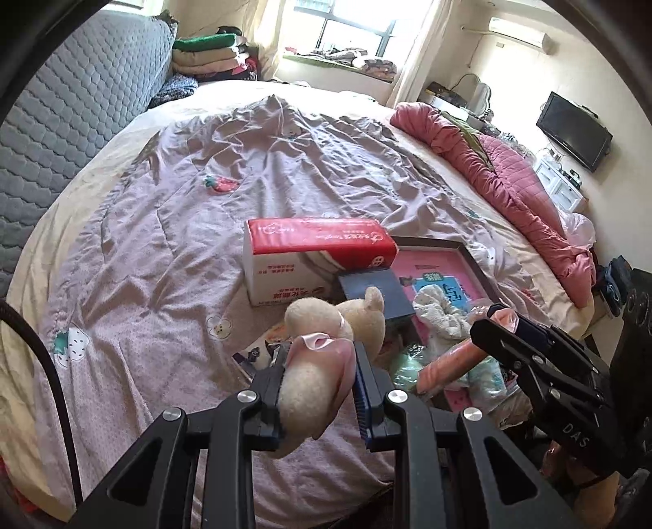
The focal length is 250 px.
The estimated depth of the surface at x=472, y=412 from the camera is 6.5 centimeters.
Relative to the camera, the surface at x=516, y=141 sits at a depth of 170.6 centimeters.
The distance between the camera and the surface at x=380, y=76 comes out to 217.9 centimeters.
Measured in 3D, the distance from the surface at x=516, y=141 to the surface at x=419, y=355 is 287.0 centimeters.
